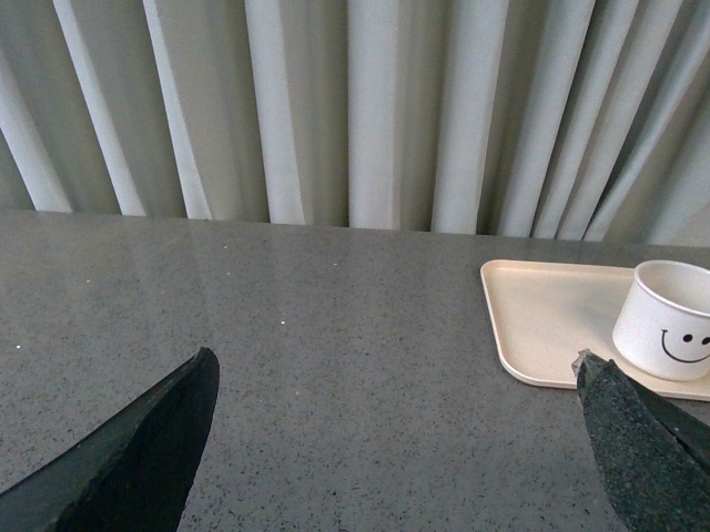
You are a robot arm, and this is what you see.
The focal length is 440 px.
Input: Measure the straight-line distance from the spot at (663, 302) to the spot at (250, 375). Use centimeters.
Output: It comes to 37.9 cm.
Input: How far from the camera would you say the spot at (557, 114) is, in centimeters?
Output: 57.0 cm or so.
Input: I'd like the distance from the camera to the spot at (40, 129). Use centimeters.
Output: Close to 66.9 cm.
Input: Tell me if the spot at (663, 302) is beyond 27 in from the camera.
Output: no
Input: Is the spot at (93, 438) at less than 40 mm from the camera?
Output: no
